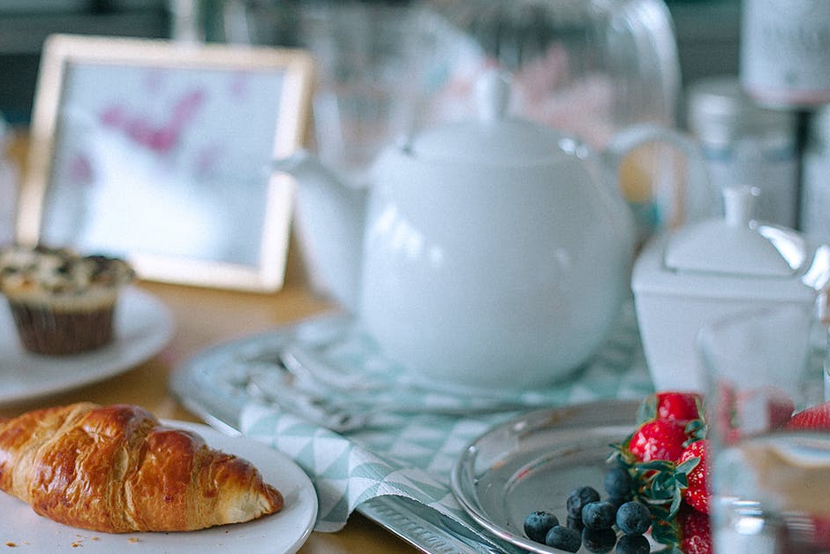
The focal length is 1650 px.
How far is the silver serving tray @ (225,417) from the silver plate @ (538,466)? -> About 0.174 metres
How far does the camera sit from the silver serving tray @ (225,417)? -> About 0.885 metres
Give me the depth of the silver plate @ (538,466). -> About 0.824 metres
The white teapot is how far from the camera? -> About 0.880 metres
